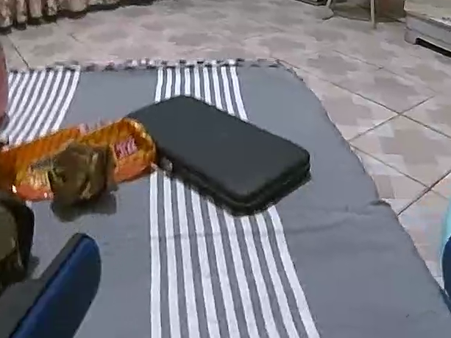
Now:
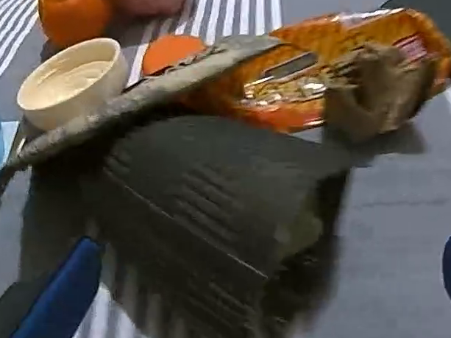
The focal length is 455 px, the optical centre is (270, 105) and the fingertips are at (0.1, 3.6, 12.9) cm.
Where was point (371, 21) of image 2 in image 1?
[101, 128]
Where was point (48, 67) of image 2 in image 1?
out of view
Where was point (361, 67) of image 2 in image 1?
[62, 155]
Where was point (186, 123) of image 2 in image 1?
out of view
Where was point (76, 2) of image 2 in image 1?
out of view
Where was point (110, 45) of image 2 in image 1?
out of view
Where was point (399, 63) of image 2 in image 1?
[85, 152]
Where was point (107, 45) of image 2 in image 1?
out of view
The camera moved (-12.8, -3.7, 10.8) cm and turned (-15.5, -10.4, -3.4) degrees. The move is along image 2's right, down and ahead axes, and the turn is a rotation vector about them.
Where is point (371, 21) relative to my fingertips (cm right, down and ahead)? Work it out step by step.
In image 1: (101, 128)
Lens distortion: too large to triangulate
Estimated depth ≈ 25.1 cm
Right of the camera ≈ 5.8 cm
Down from the camera ≈ -4.8 cm
From the fingertips = (right, down, depth) - fingertips = (5.8, -4.8, 25.1) - (0.1, 3.6, 12.9) = (5.7, -8.4, 12.2) cm
If I closed now, would that point be between the fingertips? no
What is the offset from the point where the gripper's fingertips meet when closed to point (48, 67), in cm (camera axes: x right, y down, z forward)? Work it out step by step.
In image 1: out of view, so can't triangulate
Estimated depth ≈ 23.7 cm
Right of the camera ≈ -12.6 cm
Down from the camera ≈ -2.2 cm
From the fingertips = (right, down, depth) - fingertips = (-12.6, -2.2, 23.7) - (0.1, 3.6, 12.9) = (-12.7, -5.8, 10.8) cm
If I closed now, would that point be between the fingertips? no
